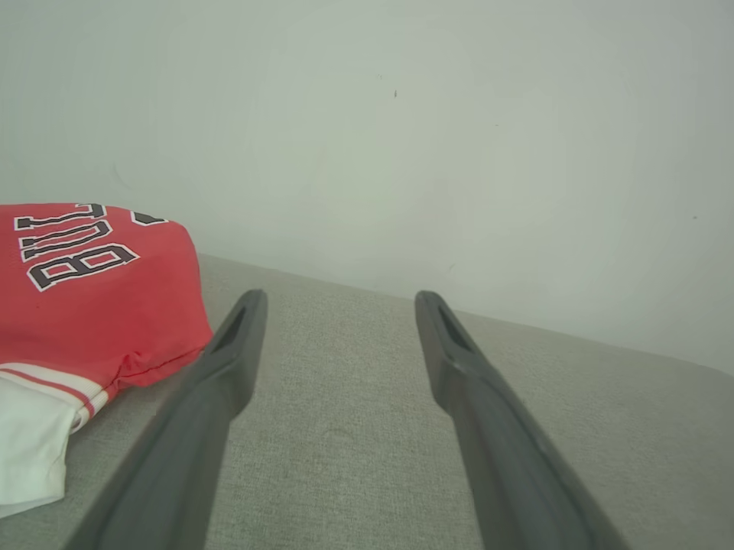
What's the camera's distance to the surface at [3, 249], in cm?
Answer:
about 23.1 cm
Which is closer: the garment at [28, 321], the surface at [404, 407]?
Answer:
the garment at [28, 321]
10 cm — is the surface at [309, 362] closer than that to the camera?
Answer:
nope
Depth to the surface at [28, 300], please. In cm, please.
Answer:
about 22.2 cm
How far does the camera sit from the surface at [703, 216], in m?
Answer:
about 0.689 m
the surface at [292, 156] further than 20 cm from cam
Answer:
yep
